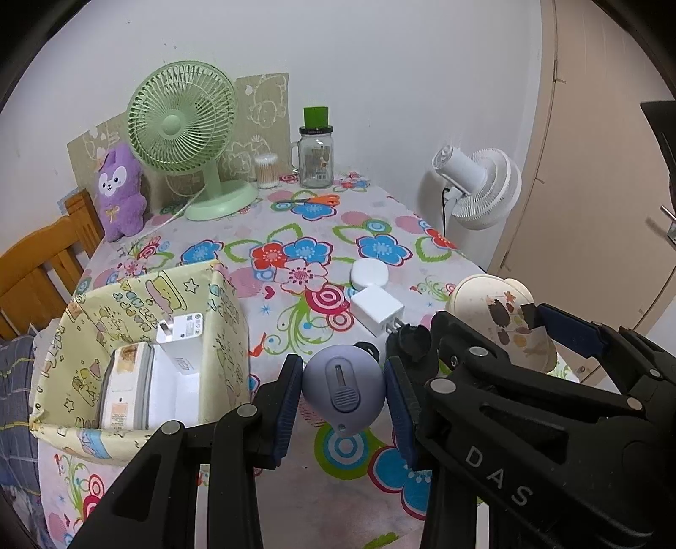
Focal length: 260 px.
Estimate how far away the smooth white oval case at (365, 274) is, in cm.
32.2
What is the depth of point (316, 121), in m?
0.444
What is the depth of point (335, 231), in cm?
41.3
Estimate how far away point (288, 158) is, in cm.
59.9
